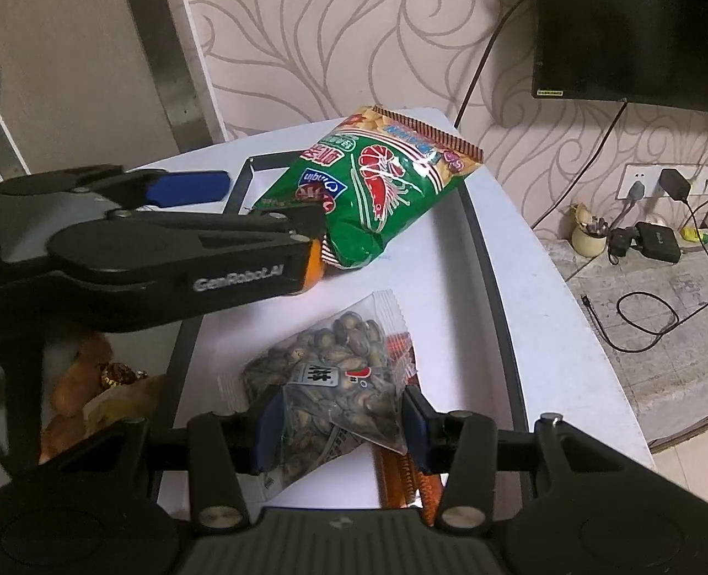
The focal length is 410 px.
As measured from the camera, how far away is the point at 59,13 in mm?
338

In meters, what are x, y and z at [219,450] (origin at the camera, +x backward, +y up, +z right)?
(-0.075, -0.033, -0.027)

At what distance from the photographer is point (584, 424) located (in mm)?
192

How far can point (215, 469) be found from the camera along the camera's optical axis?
68 millimetres

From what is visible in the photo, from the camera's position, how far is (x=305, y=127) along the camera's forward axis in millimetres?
457

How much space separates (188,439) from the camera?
3.14 inches

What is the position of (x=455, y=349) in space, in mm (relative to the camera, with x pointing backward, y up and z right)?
(-233, -36, 59)

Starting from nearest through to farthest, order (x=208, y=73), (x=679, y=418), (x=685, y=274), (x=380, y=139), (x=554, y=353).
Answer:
1. (x=554, y=353)
2. (x=380, y=139)
3. (x=208, y=73)
4. (x=679, y=418)
5. (x=685, y=274)

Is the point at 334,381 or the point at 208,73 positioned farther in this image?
the point at 208,73

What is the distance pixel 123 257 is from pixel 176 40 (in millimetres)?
453

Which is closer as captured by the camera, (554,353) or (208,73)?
(554,353)

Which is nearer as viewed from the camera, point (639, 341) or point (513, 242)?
point (513, 242)

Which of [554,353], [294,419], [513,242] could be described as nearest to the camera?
[294,419]

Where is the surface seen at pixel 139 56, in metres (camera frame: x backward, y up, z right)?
(-0.416, 0.301, -0.273)

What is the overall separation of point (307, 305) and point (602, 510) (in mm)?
229

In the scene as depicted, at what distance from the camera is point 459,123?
0.60 metres

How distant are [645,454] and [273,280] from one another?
218 millimetres

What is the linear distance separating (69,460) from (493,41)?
2.036 ft

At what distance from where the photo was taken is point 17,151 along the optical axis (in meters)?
0.46

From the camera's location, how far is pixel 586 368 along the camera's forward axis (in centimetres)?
21.5

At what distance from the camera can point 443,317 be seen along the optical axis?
0.824 feet

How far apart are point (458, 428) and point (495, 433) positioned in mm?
12

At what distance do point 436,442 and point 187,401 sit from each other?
0.519 ft
